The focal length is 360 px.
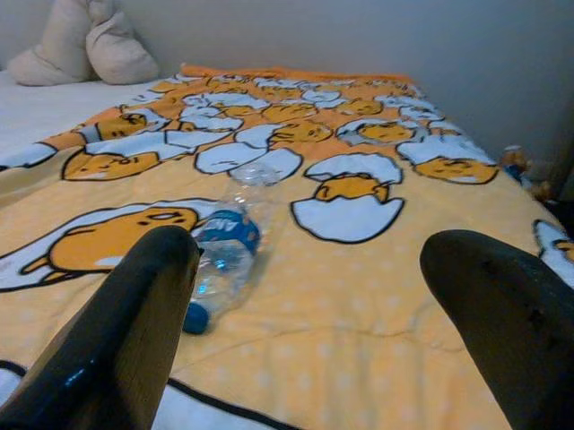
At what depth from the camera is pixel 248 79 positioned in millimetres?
1195

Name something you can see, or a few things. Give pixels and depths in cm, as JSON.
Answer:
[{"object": "yellow egg-print blanket", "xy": [377, 296], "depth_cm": 30.8}]

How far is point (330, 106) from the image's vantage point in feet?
2.93

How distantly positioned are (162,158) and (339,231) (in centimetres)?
34.6

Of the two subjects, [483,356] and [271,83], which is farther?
[271,83]

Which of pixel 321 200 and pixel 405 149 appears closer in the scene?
pixel 321 200

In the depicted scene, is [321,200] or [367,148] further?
[367,148]

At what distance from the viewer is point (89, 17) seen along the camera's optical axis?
45.49 inches

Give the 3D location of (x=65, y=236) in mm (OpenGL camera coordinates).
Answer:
(-238, -25, -394)

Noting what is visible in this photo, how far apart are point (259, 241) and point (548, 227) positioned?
333 mm

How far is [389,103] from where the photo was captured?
2.963ft

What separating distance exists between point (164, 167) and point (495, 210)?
0.46 metres

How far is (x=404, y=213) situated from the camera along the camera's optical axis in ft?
1.37

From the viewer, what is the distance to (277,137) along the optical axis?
67.7 cm

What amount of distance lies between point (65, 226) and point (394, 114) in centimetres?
67.5

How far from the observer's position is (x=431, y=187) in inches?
18.80

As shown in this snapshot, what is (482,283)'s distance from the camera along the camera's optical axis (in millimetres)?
78

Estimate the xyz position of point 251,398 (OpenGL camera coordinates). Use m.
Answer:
(-0.023, -0.125, -0.245)
